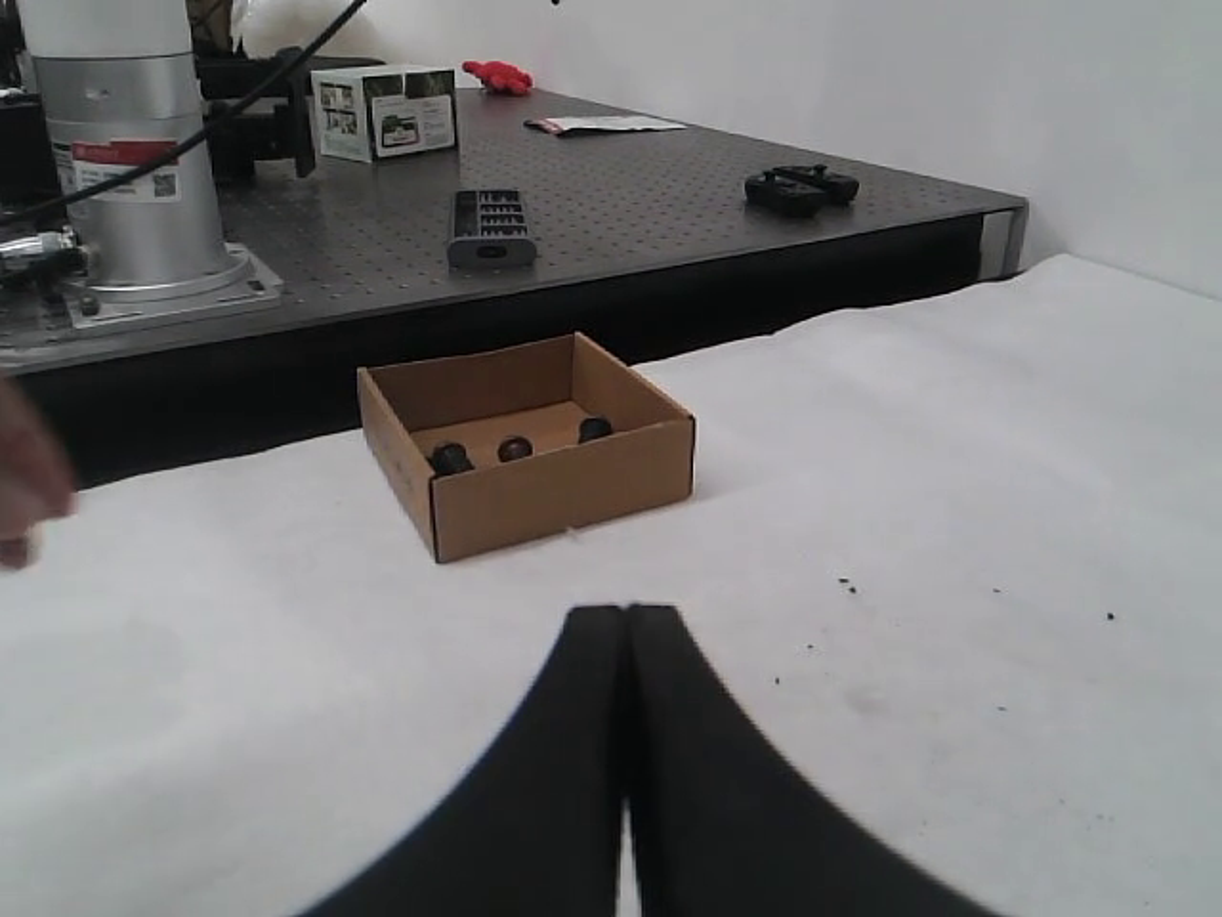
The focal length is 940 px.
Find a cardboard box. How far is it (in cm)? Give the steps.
Position in the image: (375, 113)
Edge pixels: (382, 68), (388, 157)
Size in the image = sqrt((388 - 382)**2 + (157 - 68)**2) = 89 px
True size ~ 10.2 cm
Depth = focal length * true size / size in the image = 940 * 10.2 / 89 = 107.7 cm
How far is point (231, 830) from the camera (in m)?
0.32
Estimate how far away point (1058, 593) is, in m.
0.45
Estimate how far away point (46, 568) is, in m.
0.46
